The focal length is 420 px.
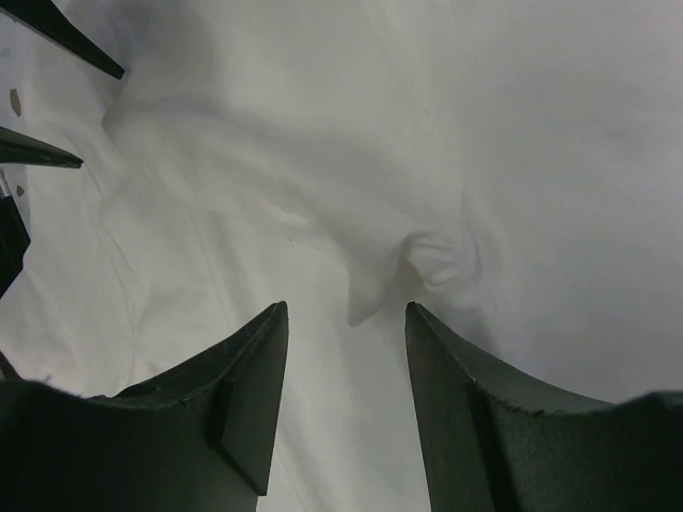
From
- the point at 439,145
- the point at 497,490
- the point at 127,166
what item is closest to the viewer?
the point at 497,490

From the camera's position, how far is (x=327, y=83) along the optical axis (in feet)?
0.553

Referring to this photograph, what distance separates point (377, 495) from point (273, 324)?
0.129m

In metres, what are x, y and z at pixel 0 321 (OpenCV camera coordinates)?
(-0.302, 0.051, 0.358)

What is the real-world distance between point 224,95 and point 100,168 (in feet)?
0.375

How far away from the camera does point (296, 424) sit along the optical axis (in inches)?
8.56

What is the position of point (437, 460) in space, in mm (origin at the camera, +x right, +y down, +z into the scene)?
(21, 47, 99)

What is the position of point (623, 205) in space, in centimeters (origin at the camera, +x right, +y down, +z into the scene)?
(8.4, -1.8, 12.8)

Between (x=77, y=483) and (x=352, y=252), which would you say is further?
(x=352, y=252)

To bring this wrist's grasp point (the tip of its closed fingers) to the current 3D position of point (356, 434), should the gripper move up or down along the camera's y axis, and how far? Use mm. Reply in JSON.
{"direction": "down", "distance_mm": 64}

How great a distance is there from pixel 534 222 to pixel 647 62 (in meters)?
0.054

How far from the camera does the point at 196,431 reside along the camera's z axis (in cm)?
6.2

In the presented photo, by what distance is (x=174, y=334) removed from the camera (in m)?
0.254

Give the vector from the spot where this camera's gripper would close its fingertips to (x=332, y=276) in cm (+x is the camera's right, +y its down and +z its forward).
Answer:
(-0.6, -1.2, 3.8)

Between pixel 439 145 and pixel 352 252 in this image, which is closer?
pixel 439 145

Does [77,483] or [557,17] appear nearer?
[77,483]

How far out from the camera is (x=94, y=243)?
0.910 ft

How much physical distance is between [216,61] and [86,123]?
0.381ft

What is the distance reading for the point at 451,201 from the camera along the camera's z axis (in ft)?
0.504

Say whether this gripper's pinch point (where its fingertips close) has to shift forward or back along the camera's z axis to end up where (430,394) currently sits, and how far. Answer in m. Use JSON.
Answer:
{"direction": "back", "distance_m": 0.041}

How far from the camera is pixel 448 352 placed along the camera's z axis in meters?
0.099

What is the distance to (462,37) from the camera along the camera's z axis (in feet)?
0.460

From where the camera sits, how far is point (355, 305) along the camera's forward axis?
7.23 inches

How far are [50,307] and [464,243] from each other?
32.6 centimetres

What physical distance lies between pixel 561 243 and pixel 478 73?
0.064m

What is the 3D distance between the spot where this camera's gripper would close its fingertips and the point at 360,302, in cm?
3.4

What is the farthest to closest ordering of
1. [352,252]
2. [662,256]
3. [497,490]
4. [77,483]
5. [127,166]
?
[127,166], [352,252], [662,256], [497,490], [77,483]
